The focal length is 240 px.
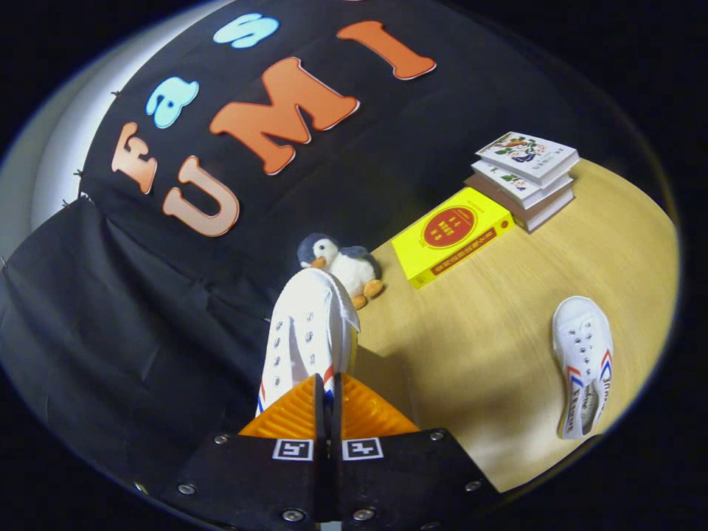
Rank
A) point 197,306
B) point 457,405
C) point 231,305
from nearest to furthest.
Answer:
point 457,405 → point 197,306 → point 231,305

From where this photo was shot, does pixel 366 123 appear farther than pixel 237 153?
No

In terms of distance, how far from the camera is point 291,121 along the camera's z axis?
56.7 cm

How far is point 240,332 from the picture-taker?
39.96 inches

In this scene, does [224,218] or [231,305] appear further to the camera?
[231,305]

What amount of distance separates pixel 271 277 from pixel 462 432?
94.2cm

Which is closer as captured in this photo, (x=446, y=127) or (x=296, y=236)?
(x=446, y=127)

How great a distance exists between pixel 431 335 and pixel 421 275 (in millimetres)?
150

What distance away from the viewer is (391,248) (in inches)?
27.53

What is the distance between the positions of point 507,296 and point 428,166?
1.654 ft

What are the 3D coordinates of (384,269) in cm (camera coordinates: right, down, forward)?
(8.3, 1.2, 64.7)

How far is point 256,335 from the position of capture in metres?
1.058

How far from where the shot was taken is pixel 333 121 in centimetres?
57.2

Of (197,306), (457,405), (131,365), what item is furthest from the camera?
(197,306)

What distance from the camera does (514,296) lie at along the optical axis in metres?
0.342

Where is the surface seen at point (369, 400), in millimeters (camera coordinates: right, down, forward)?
(9, 74, 100)

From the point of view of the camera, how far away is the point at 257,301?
3.505ft

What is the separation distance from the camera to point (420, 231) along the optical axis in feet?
1.906

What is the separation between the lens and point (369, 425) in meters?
0.079

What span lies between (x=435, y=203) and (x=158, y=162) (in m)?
1.027

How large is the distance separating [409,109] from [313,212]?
1.626 ft

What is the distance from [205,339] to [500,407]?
44.57 inches
